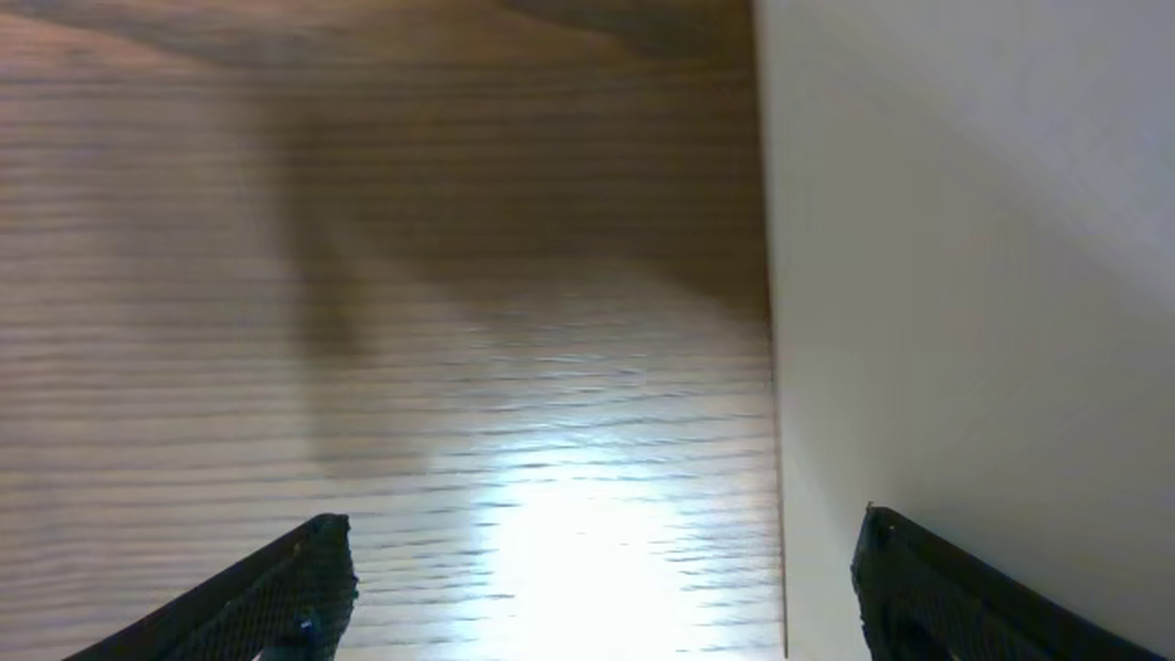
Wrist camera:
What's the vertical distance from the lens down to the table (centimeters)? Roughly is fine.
The camera is at 13 centimeters.
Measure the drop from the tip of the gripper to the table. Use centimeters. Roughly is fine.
The drop is 4 centimeters.
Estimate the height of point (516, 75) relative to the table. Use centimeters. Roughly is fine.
Its height is 0 centimeters.
